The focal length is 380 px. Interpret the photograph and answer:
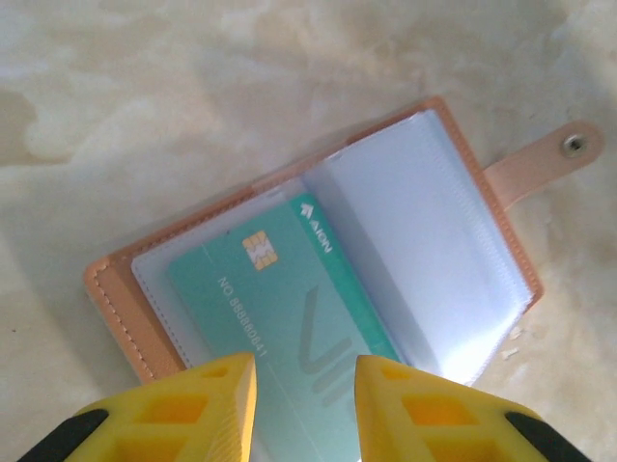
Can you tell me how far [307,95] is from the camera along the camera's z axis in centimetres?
14.9

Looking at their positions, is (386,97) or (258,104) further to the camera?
(386,97)

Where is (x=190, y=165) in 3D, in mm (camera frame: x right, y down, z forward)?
(-39, -22, 126)

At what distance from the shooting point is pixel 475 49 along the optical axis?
194mm

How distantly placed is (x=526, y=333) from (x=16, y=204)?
201 mm

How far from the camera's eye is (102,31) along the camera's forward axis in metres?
0.122

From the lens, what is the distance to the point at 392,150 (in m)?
0.148

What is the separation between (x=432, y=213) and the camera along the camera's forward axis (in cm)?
15.2

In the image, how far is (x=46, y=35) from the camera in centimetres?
11.5

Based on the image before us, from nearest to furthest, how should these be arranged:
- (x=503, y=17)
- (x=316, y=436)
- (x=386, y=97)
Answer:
1. (x=316, y=436)
2. (x=386, y=97)
3. (x=503, y=17)

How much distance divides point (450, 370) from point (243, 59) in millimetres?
140

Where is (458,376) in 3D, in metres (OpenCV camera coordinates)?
(0.057, 0.056, 0.145)

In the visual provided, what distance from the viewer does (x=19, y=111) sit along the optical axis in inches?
4.28

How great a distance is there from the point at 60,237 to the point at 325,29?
12.7cm

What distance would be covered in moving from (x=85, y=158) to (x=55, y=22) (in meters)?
0.045

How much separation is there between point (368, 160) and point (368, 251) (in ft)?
0.112

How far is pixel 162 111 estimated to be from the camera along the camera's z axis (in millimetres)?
125

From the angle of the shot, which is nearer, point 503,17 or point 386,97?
point 386,97

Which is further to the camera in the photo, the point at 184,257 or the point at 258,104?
the point at 258,104

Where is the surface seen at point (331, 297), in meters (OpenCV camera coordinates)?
(0.008, 0.022, 0.128)

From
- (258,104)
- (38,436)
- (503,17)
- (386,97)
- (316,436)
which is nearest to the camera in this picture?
(38,436)

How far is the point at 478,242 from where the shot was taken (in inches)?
6.29
